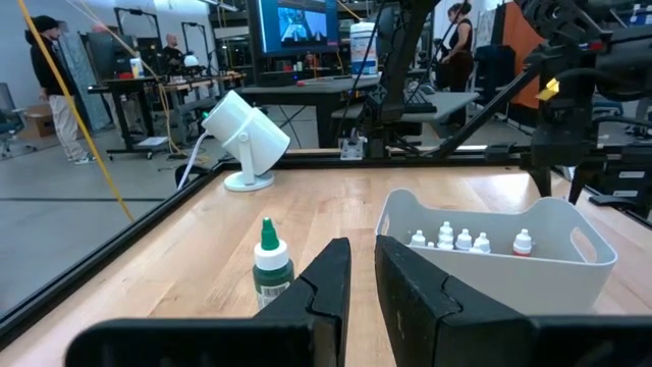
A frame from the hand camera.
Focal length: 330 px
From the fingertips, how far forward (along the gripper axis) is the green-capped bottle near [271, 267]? 13.1 cm
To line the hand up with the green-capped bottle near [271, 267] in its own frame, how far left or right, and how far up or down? left 5.7 cm / down 9.7 cm
